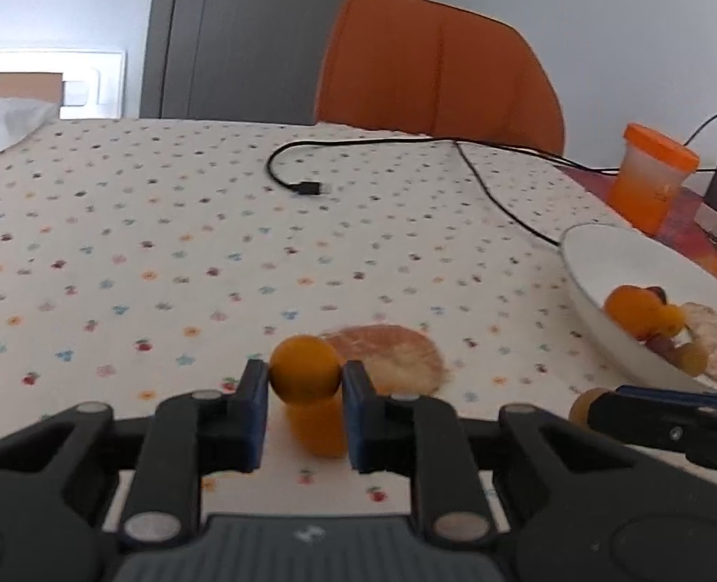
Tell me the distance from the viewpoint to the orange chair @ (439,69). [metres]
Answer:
0.825 m
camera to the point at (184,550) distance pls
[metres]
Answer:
0.056 m
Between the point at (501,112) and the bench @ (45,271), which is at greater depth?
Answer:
The point at (501,112)
